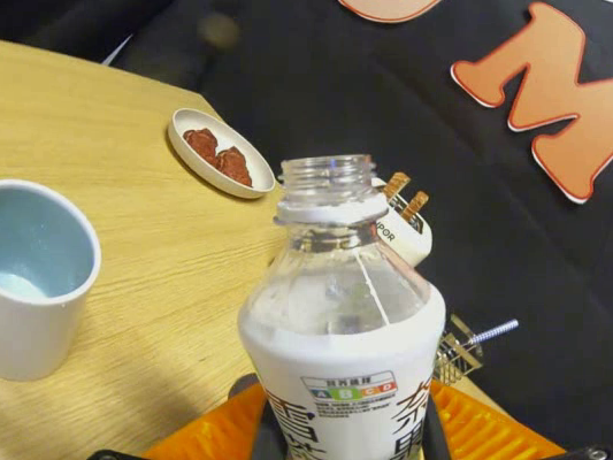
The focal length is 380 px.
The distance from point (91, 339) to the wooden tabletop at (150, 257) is 13 cm.
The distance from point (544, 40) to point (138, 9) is 102 cm.
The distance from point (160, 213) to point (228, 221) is 10 cm.
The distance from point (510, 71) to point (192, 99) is 67 cm.
